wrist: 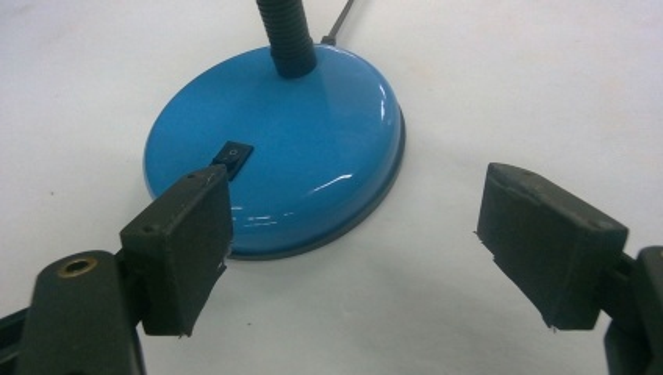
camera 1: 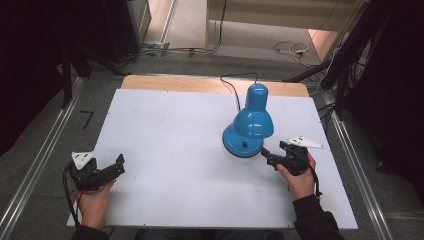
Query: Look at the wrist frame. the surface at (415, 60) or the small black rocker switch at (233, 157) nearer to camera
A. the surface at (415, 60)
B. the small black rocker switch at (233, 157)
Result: B. the small black rocker switch at (233, 157)
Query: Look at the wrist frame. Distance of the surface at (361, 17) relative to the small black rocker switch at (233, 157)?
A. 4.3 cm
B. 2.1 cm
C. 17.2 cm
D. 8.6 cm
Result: C. 17.2 cm
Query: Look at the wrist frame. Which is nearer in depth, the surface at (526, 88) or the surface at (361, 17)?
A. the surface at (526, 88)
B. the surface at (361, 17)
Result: A. the surface at (526, 88)
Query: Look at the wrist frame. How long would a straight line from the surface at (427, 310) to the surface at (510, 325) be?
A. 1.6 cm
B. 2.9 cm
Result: B. 2.9 cm
